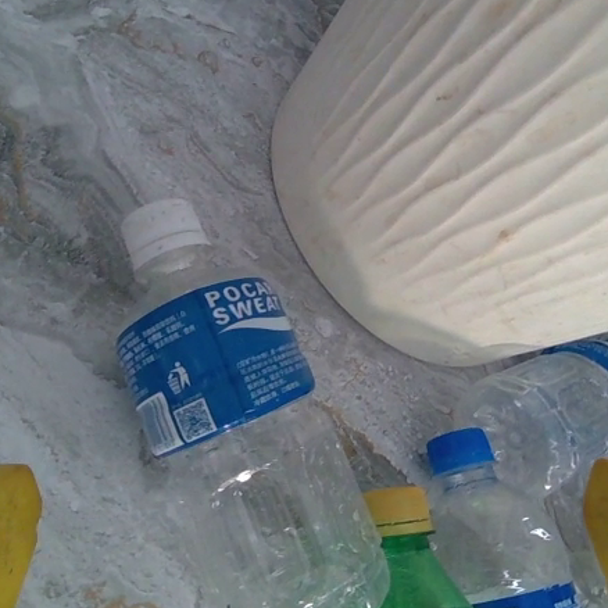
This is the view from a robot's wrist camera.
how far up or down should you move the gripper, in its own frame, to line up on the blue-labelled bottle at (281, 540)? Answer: Down: 7.2 cm
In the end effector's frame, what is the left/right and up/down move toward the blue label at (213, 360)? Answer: Left: 3.1 cm / down: 2.5 cm
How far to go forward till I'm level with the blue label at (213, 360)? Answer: 8.0 cm
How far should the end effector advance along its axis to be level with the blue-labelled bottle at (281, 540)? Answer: 5.0 cm
